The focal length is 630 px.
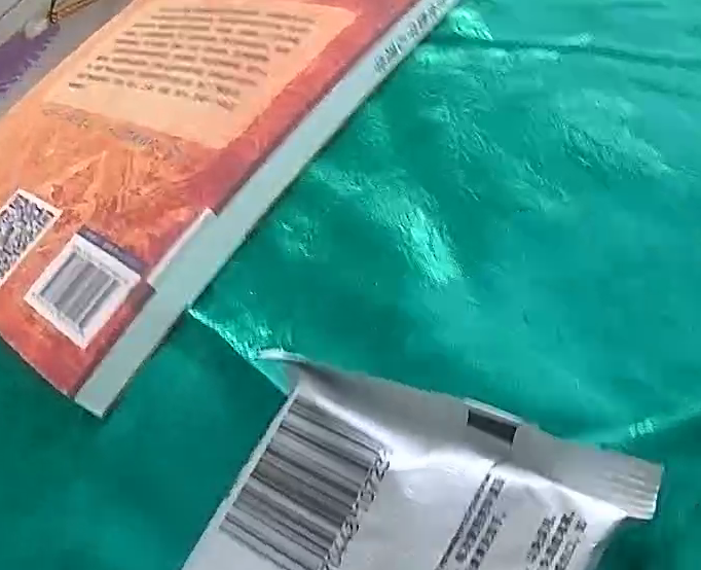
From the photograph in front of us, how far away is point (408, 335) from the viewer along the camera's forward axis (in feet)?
0.494

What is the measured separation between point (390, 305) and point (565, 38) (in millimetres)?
120

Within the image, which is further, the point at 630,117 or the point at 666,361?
the point at 630,117

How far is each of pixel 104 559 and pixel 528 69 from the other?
19.2 cm

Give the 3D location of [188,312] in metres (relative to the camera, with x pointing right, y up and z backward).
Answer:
(-0.046, -0.007, -0.176)

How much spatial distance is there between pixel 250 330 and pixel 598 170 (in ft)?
0.342

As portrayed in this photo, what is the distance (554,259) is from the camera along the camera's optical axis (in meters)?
0.151

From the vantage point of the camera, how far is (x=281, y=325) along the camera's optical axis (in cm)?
16.4

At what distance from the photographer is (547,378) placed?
0.438 ft

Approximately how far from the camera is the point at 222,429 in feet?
0.499

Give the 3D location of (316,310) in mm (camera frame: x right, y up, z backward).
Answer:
(-9, -6, -163)

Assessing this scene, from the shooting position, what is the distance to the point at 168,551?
0.137 m

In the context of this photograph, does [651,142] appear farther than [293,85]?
No

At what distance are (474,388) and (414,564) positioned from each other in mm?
47

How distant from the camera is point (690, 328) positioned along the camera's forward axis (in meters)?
0.130

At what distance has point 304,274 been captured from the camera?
6.76 inches

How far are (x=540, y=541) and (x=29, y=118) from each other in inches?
9.49

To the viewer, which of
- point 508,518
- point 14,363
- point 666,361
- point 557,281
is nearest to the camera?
point 508,518

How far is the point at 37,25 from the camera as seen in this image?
1.775 metres

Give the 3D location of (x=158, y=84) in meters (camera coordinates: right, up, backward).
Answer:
(-0.066, 0.074, -0.213)

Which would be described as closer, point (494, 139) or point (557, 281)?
point (557, 281)

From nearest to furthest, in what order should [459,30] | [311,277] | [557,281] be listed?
1. [557,281]
2. [311,277]
3. [459,30]

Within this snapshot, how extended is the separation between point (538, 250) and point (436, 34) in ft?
0.345
